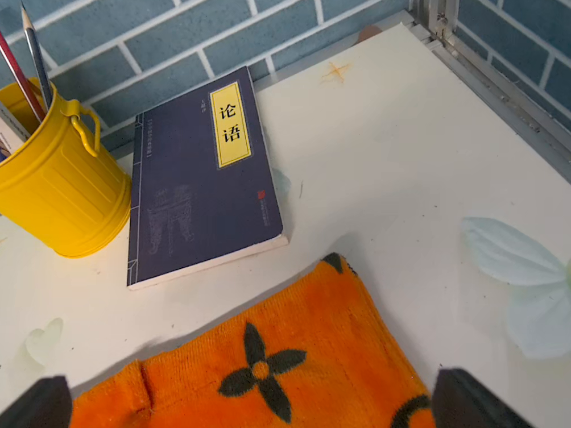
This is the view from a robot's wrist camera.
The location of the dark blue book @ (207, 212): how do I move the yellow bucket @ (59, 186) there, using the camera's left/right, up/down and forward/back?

11.1 centimeters to the right, 2.1 centimeters down and 2.3 centimeters forward

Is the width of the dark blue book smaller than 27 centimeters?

yes

